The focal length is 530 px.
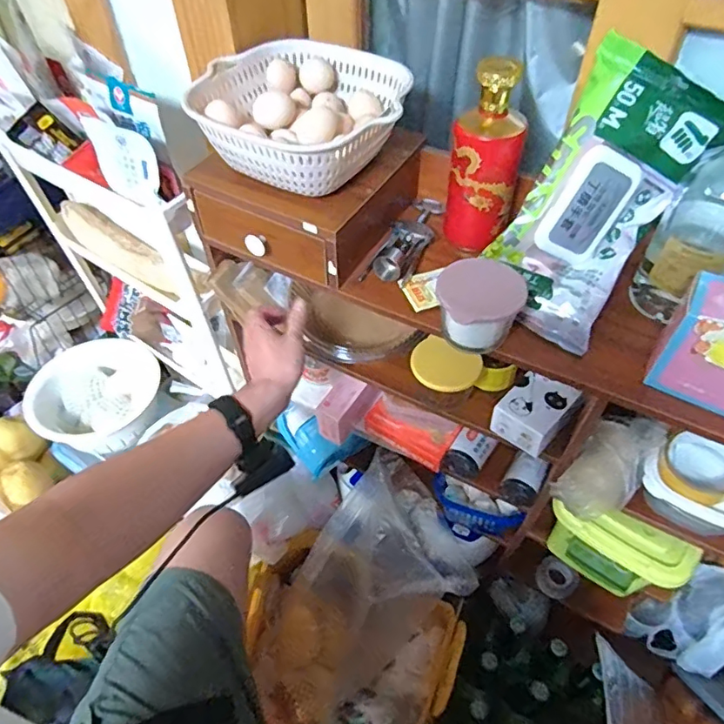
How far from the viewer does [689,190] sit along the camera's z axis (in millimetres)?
562

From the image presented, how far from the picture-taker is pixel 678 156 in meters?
0.550

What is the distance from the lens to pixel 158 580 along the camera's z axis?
2.159 feet

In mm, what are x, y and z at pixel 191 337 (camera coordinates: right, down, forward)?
(-383, -55, 1184)

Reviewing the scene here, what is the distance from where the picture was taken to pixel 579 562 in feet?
2.385

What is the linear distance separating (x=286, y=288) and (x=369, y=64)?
0.330 meters

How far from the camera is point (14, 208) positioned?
3.487ft

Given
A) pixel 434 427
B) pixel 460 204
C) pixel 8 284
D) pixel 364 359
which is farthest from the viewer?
pixel 8 284

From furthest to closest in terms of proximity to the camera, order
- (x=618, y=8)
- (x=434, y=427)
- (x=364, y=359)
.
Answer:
1. (x=434, y=427)
2. (x=364, y=359)
3. (x=618, y=8)

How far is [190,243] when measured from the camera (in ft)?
3.492

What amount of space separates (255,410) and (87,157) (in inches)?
18.24

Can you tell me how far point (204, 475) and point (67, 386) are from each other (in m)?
0.768

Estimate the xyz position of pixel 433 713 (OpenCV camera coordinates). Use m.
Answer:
(0.116, 0.569, 0.856)

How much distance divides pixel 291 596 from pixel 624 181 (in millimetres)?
902

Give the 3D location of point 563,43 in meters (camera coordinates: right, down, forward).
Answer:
(0.256, -0.405, 0.672)

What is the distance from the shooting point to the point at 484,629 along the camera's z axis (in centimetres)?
101.6

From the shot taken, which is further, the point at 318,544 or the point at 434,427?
the point at 318,544

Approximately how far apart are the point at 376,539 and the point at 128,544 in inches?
19.32

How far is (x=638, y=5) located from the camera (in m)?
0.528

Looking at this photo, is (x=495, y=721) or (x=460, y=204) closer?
(x=460, y=204)

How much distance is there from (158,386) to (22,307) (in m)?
0.389

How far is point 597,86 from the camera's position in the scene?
55.5cm

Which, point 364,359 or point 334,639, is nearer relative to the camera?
point 364,359
